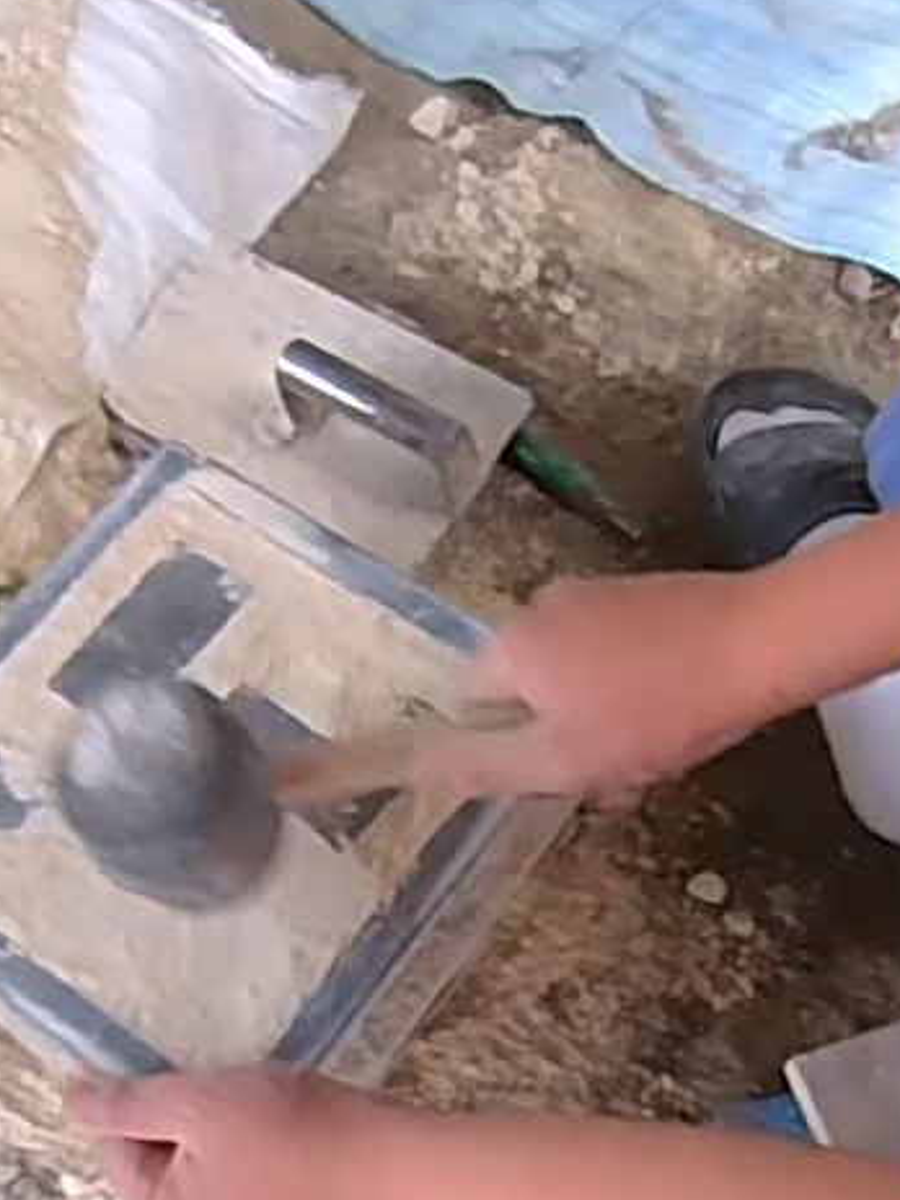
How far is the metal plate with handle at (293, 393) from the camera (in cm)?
82.5
